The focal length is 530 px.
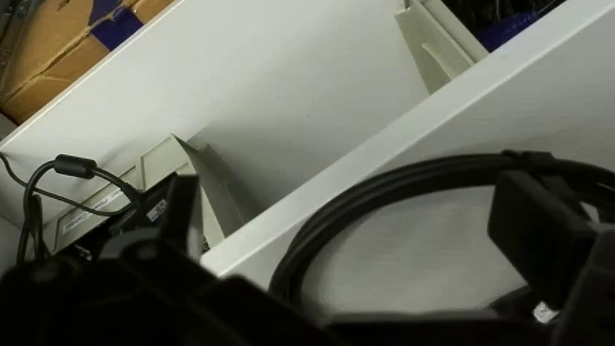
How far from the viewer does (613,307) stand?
0.09m

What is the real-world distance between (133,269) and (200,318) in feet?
0.09

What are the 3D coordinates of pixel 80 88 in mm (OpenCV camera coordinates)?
(-232, -86, 525)

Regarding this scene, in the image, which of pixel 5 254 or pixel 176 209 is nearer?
pixel 176 209

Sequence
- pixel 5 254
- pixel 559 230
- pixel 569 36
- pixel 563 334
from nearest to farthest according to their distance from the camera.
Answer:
pixel 563 334 → pixel 559 230 → pixel 569 36 → pixel 5 254

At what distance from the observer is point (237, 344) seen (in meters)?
0.08

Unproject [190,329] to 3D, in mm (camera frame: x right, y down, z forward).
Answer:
(-21, 28, 94)

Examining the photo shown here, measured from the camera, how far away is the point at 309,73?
0.59 m

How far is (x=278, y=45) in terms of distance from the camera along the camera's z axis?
22.09 inches

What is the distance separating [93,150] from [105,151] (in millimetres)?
13

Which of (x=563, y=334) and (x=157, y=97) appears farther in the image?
(x=157, y=97)

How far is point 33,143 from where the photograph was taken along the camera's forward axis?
21.39 inches

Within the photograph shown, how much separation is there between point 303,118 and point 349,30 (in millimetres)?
110

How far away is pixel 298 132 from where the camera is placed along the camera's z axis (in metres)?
0.62

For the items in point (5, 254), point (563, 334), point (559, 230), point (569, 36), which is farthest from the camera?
point (5, 254)

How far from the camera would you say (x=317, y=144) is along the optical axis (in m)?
0.64

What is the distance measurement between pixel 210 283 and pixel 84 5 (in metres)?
0.69

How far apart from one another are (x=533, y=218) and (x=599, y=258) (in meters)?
0.03

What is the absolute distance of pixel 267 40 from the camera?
1.820 ft

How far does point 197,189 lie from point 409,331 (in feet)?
0.25

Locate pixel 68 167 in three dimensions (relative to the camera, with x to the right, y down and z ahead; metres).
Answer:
(-0.244, -0.006, 0.524)

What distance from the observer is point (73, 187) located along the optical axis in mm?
566

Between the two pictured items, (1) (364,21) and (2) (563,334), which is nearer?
(2) (563,334)
